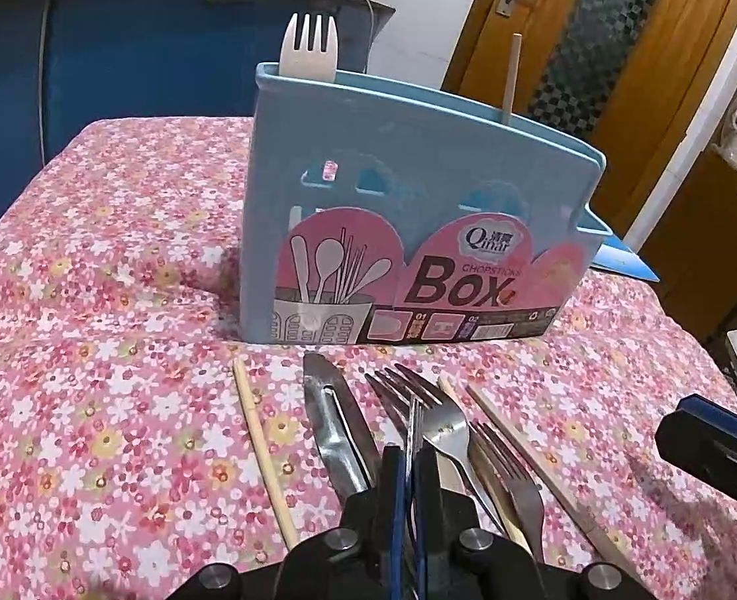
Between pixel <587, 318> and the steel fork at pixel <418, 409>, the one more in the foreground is the steel fork at pixel <418, 409>.
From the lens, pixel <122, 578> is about 8.7 cm away.
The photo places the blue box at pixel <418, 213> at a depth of 15.2 cm.
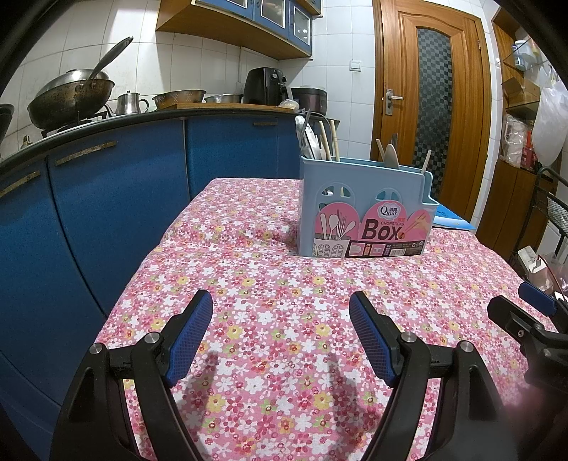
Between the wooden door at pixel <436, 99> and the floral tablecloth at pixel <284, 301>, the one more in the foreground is the floral tablecloth.
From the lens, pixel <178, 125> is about 47.0 cm away.
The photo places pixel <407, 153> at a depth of 116.9 cm.
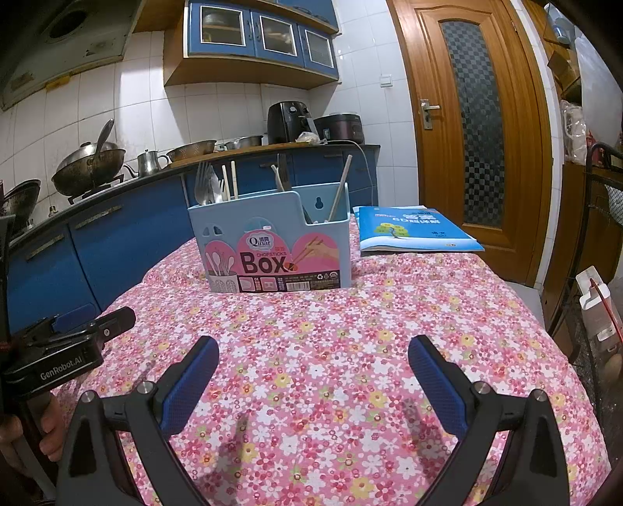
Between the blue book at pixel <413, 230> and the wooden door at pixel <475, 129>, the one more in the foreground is the blue book.
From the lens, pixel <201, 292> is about 29.4 cm away.
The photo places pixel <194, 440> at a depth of 11.2 cm.
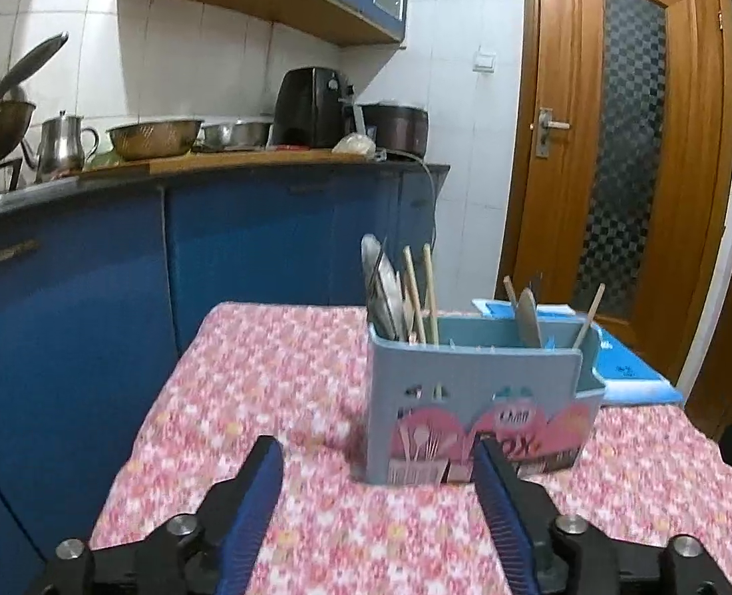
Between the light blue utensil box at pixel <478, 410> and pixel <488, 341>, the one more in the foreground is the light blue utensil box at pixel <478, 410>.
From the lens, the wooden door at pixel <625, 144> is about 116.1 cm away.
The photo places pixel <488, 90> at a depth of 139.0 cm.
